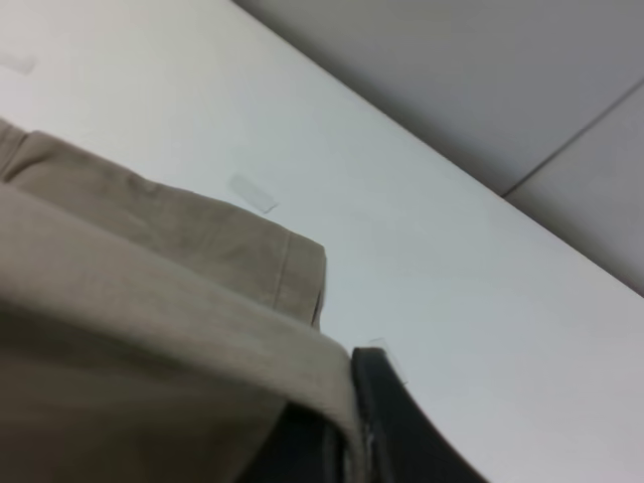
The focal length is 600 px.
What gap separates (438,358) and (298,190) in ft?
0.432

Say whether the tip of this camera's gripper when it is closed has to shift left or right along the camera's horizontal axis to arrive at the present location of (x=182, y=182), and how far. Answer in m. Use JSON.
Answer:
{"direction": "left", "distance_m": 0.083}

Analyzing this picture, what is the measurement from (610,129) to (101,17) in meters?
0.317

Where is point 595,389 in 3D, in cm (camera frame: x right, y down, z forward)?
(17.5, 9.2, 39.0)

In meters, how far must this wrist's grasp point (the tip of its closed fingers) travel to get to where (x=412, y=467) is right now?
0.042

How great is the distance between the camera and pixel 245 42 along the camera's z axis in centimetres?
40.2

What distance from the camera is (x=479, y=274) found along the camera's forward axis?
39.6 cm

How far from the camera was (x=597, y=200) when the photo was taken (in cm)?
41.5

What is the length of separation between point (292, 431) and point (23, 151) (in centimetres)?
28.3

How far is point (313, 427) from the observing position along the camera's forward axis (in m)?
0.089

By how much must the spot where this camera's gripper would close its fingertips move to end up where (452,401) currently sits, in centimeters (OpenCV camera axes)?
(7.2, 6.0, 23.3)

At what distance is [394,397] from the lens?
97mm

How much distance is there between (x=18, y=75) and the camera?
0.340 metres

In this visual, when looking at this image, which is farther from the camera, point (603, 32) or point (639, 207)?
point (639, 207)

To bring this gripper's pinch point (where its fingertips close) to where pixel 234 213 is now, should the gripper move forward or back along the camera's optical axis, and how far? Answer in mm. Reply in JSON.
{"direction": "forward", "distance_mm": 226}

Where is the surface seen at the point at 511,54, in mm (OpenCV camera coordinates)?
(115, -115, 367)

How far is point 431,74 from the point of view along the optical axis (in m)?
0.406

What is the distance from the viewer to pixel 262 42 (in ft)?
1.332

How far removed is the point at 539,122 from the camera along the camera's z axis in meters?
0.392

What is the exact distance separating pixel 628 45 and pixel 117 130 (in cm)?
28.5

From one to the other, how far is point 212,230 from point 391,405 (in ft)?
0.831

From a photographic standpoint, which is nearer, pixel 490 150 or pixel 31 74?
pixel 31 74

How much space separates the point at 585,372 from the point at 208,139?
280 mm

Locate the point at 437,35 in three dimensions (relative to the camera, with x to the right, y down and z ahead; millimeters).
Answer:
(73, -131, 382)
